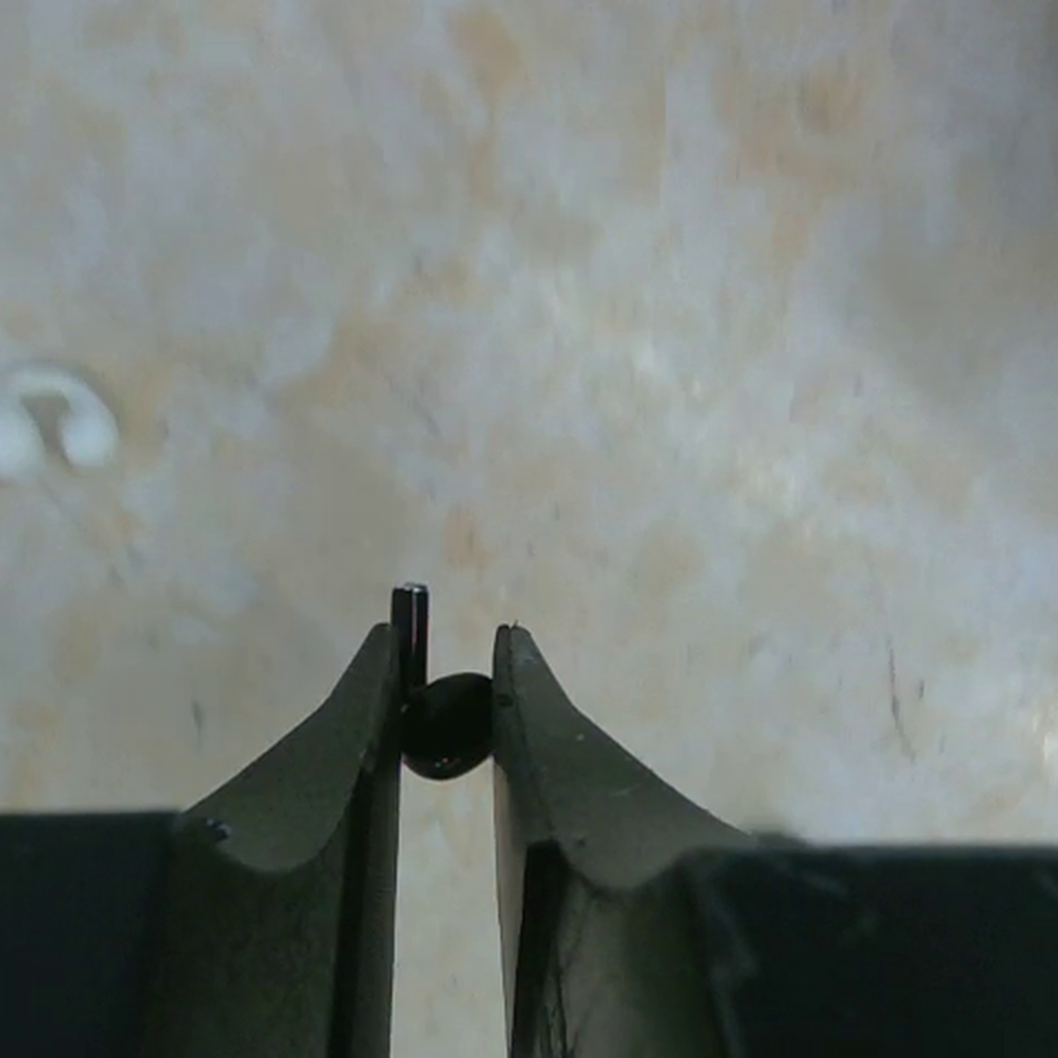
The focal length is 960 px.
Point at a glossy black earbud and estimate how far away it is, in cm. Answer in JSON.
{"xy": [446, 726], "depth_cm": 14.1}
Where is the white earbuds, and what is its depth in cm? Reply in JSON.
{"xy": [40, 424], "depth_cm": 20.2}
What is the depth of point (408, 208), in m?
0.215
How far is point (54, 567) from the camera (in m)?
0.209
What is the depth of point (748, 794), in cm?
23.5
